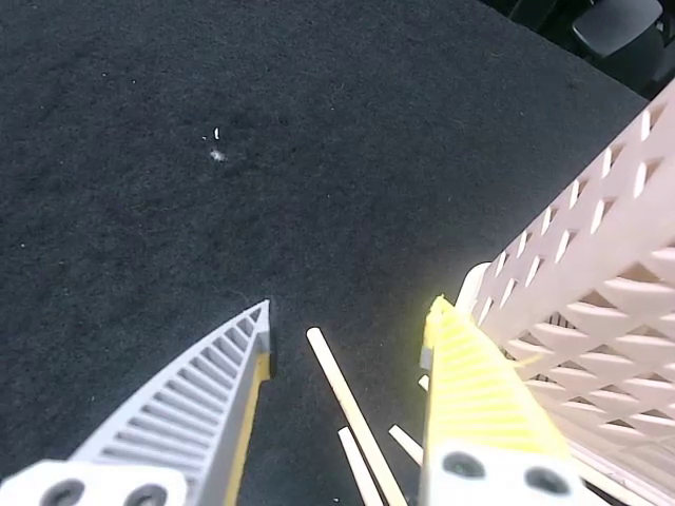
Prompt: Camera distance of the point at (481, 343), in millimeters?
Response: I'd say 114 mm.

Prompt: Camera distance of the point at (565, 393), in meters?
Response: It's 0.161 m away.

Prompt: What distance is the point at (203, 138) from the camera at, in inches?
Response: 9.3 in or so.

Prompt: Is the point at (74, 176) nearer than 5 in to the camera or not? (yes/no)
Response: no

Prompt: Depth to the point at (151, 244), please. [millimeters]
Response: Around 200 mm.

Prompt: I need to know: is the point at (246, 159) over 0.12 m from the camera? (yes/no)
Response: yes

